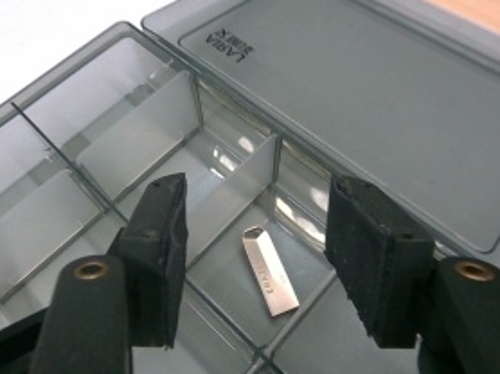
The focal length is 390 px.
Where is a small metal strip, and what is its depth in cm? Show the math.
Location: (279, 293)
Opposite edges: (251, 229), (286, 310)
Size in pixels = √((286 - 251)² + (310 - 229)²) = 88 px
Real size ≈ 3.7 cm
Distance = focal length · real size / size in pixels = 390 · 3.7 / 88 = 16.4 cm
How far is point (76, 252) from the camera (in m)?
0.175
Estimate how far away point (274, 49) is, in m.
0.213
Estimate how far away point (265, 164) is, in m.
0.159
